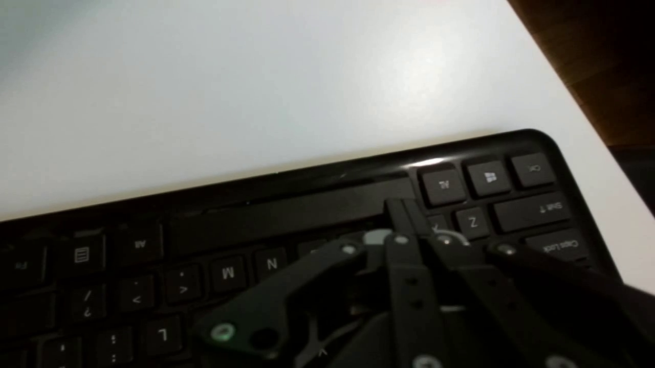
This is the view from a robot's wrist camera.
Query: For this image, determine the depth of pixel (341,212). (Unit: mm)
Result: 173mm
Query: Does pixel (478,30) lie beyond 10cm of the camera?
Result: yes
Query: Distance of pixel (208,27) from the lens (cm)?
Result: 21.7cm
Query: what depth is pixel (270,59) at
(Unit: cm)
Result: 21.4cm
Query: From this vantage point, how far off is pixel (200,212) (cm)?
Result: 17.2cm
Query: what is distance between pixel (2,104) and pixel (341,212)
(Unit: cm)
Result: 18.4cm
